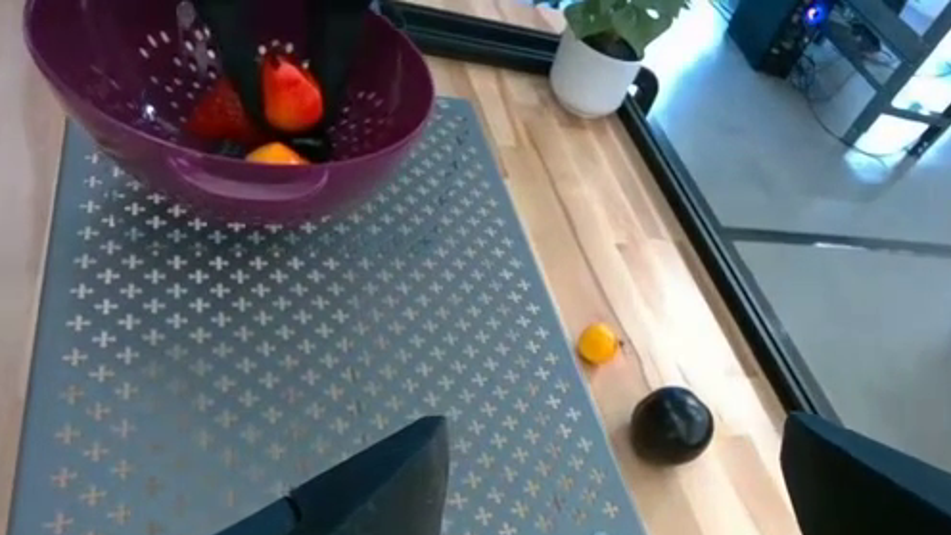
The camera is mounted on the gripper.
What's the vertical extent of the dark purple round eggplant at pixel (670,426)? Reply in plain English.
I'd say 4.6 centimetres.
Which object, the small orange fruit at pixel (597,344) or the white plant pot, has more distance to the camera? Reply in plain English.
The white plant pot lies farther out.
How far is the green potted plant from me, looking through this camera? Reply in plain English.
I'd say 66.6 centimetres.
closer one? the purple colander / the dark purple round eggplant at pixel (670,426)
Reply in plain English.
That would be the purple colander.
